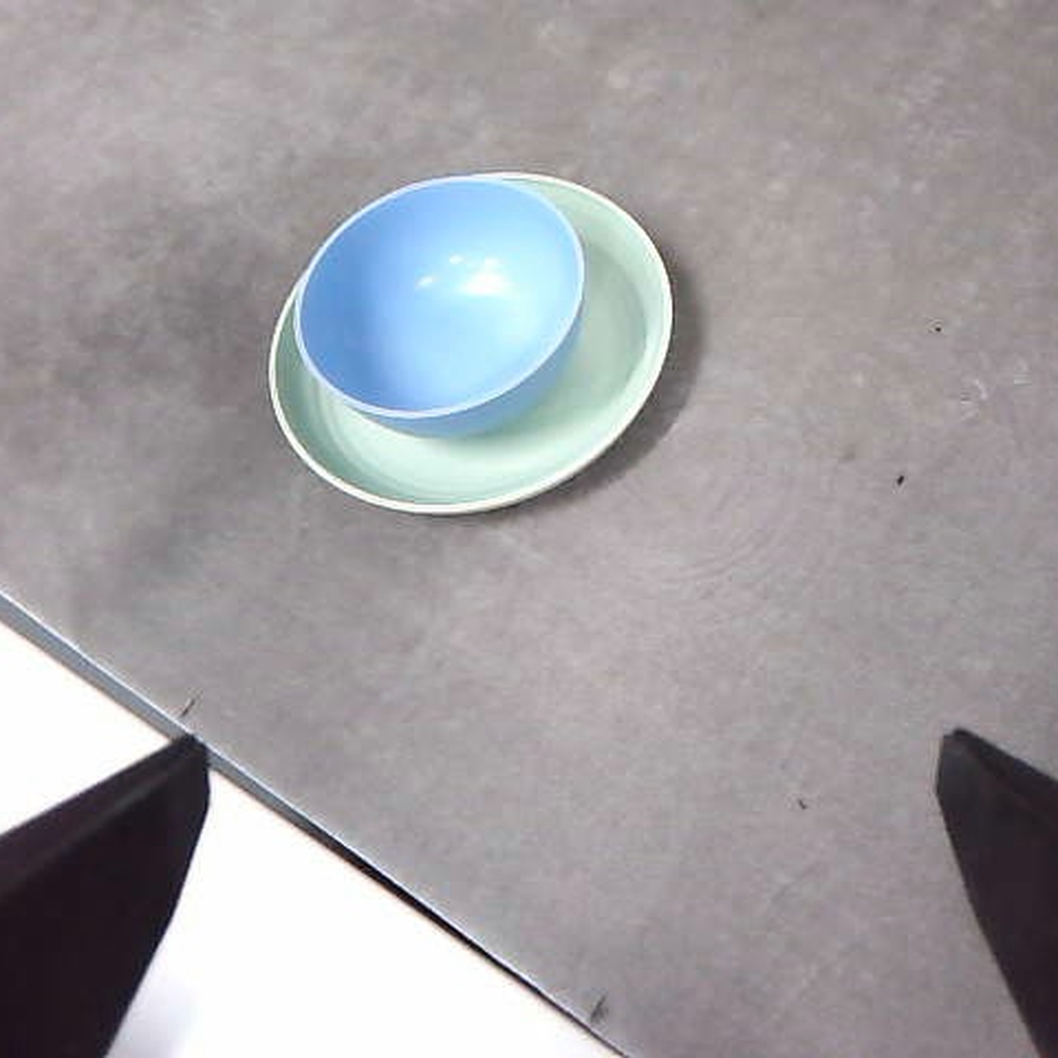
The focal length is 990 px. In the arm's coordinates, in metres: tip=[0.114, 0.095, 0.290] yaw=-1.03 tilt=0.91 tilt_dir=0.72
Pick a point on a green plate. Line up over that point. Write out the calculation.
Green plate: pixel (426, 474)
Going straight down, the gripper lands at: (736, 985)
Error right in the image ~ -0.128 m
Error up in the image ~ 0.218 m
Image right, in the arm's axes = (cos(yaw), sin(yaw)) = (cos(-1.03), sin(-1.03)) = (0.515, -0.857)
Image up, in the arm's axes = (-sin(yaw), cos(yaw)) = (0.857, 0.515)
Move = error right * image right + error up * image up = -0.128 * (0.515, -0.857) + 0.218 * (0.857, 0.515) = (0.121, 0.222) m
New position = tip + move = (0.114, 0.095) + (0.121, 0.222) = (0.235, 0.317) m
Length of the move = sqrt(0.121**2 + 0.222**2) = 0.253 m
Lined up before moving (within 0.02 m)? 0.253 >= 0.02, so no
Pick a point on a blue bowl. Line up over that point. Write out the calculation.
Blue bowl: pixel (439, 298)
Going straight down, the gripper lands at: (736, 985)
Error right in the image ~ -0.124 m
Error up in the image ~ 0.311 m
Image right, in the arm's axes = (cos(yaw), sin(yaw)) = (cos(-1.03), sin(-1.03)) = (0.515, -0.857)
Image up, in the arm's axes = (-sin(yaw), cos(yaw)) = (0.857, 0.515)
Move = error right * image right + error up * image up = -0.124 * (0.515, -0.857) + 0.311 * (0.857, 0.515) = (0.203, 0.266) m
New position = tip + move = (0.114, 0.095) + (0.203, 0.266) = (0.317, 0.361) m
Length of the move = sqrt(0.203**2 + 0.266**2) = 0.335 m
Lined up before moving (within 0.02 m)? 0.335 >= 0.02, so no
